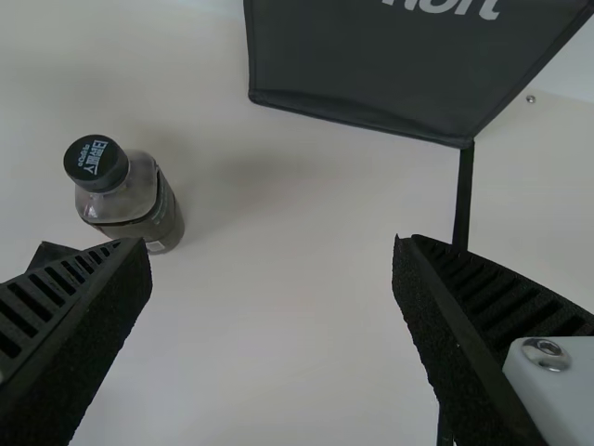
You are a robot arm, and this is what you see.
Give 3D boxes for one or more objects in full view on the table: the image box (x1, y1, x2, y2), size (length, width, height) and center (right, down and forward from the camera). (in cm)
clear bottle: [64, 135, 185, 254]; [6.9, 5.4, 16.3]; [-14.4, -1.1, 33.0] cm

